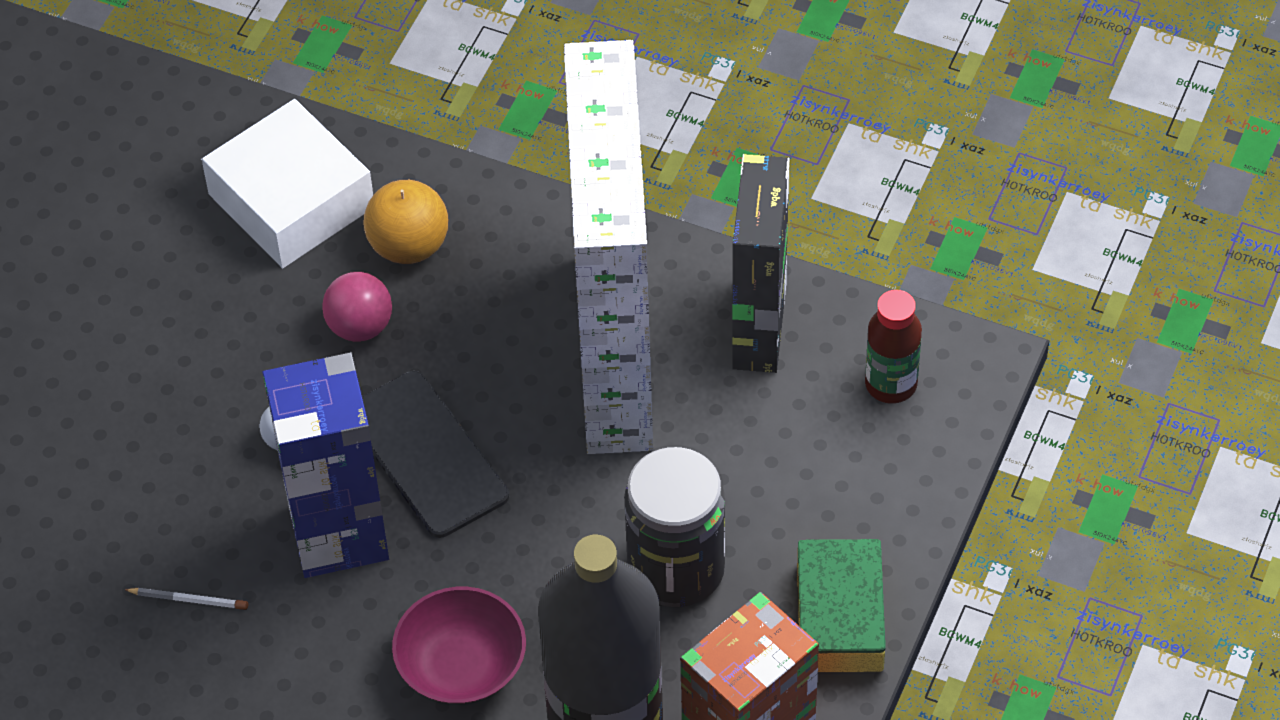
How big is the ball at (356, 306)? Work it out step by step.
Actual span ≈ 5.8 cm
Edge pixels: (329, 286), (384, 327)
Span in the image = √((384 - 329)² + (327 - 286)²) = 69 px
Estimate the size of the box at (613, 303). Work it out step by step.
Actual span ≈ 34.6 cm
Edge pixels: (599, 42), (621, 451)
Span in the image = √((621 - 599)² + (451 - 42)²) = 410 px
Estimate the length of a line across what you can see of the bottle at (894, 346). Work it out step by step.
Actual span ≈ 4.3 cm
Edge pixels: (867, 345), (920, 348)
Span in the image = √((920 - 867)² + (348 - 345)²) = 53 px
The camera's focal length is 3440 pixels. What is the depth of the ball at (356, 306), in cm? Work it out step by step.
Depth = focal length · actual span / span in the image = 3440 · 5.8 / 69 = 289.2 cm
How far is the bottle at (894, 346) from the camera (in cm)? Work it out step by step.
Depth = focal length · actual span / span in the image = 3440 · 4.3 / 53 = 279.1 cm
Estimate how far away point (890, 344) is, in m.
2.802
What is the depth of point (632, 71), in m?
2.706
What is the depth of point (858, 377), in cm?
288.4
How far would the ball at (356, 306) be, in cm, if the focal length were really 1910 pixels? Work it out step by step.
Depth = focal length · actual span / span in the image = 1910 · 5.8 / 69 = 160.6 cm
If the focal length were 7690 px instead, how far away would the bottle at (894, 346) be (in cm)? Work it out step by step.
Depth = focal length · actual span / span in the image = 7690 · 4.3 / 53 = 623.9 cm
